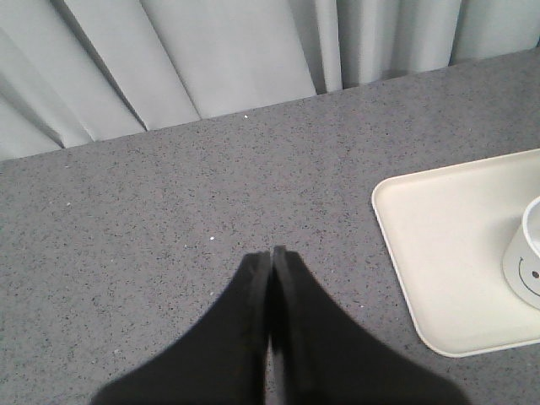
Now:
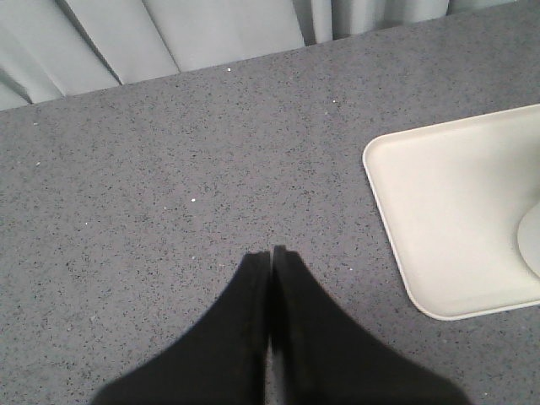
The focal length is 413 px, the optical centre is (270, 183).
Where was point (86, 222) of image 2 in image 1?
[112, 259]
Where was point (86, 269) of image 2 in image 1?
[111, 304]
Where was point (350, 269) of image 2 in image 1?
[361, 306]
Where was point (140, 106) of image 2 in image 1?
[163, 150]
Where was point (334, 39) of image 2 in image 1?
[343, 88]
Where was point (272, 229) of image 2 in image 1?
hidden
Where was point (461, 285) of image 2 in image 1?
[468, 323]
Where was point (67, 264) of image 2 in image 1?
[93, 299]
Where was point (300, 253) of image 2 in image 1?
hidden
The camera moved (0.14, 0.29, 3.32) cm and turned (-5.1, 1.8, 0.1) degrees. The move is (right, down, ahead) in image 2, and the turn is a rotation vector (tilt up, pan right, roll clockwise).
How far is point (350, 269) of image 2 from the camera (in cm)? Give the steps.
Match in image 1: (361, 306)
Lens distortion: small
With the camera's turn undone = (361, 306) rotated by (5.1, -1.8, -0.1) degrees = (346, 266)
Parallax in x = 346 − 350 = -4 px, too small to triangulate
Estimated depth ≈ 43.1 cm
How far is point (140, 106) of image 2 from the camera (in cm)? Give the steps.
Match in image 1: (163, 150)
Lens distortion: small
With the camera's turn undone = (163, 150) rotated by (5.1, -1.8, -0.1) degrees = (148, 112)
Parallax in x = 148 − 140 = 8 px, too small to triangulate
Estimated depth ≈ 59.9 cm
